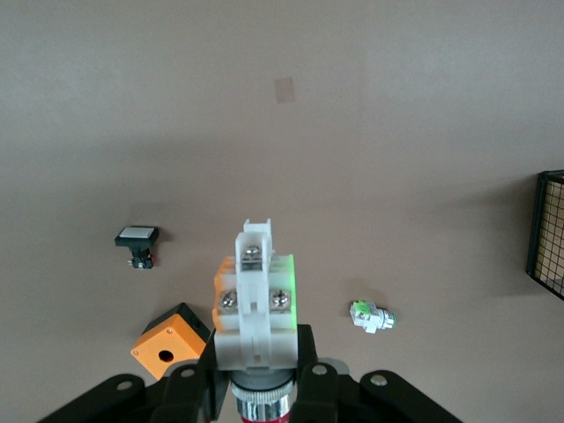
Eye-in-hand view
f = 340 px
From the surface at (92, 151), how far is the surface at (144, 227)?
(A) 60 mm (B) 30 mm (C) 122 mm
(C)
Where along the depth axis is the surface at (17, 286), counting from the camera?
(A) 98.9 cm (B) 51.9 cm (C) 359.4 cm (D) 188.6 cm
(B)
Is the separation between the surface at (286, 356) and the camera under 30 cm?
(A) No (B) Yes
(B)
